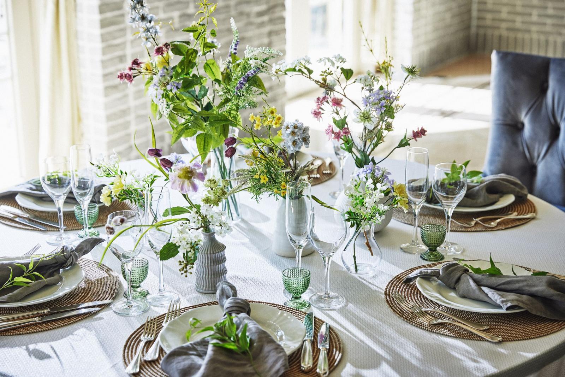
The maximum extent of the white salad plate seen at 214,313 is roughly 0.8 ft.
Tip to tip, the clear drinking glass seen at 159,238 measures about 0.7 ft.
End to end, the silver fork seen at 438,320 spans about 0.7 ft.
